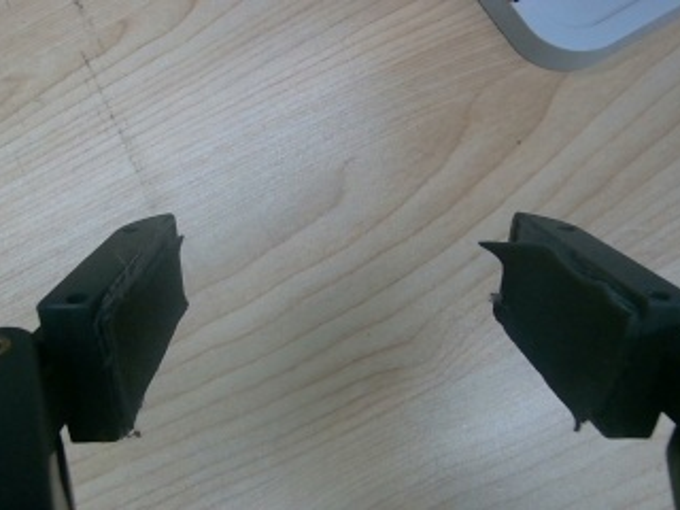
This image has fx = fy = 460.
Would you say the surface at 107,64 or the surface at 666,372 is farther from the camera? surface at 107,64
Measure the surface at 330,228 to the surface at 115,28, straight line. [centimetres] 12.1
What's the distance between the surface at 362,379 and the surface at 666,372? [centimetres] 9.5
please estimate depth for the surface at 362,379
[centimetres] 15.7
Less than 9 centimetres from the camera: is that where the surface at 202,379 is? no
